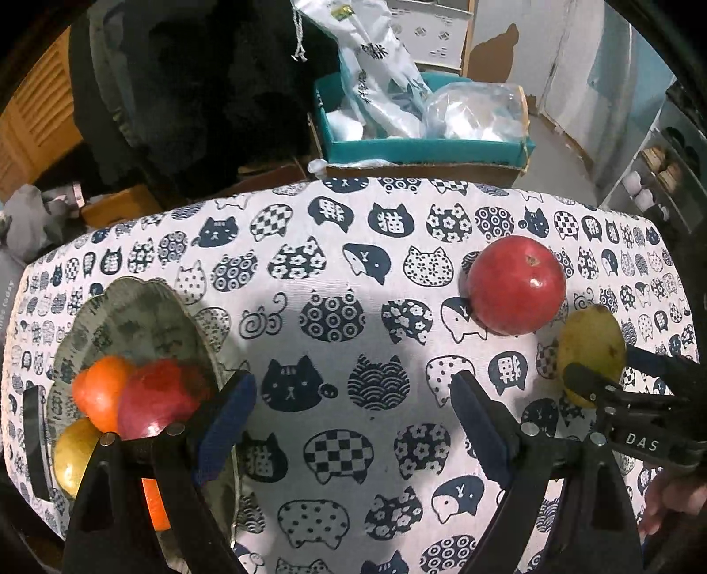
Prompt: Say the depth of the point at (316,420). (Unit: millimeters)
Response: Looks like 145 millimeters.

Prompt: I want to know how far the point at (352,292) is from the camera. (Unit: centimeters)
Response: The camera is 17.7 centimeters from the point at (352,292).

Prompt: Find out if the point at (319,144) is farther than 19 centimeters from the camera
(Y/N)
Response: Y.

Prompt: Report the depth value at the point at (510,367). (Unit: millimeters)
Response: About 177 millimeters from the camera.

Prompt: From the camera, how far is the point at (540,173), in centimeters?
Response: About 85.8 centimeters from the camera.

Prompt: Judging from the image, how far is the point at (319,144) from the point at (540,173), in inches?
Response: My estimate is 40.6 inches.

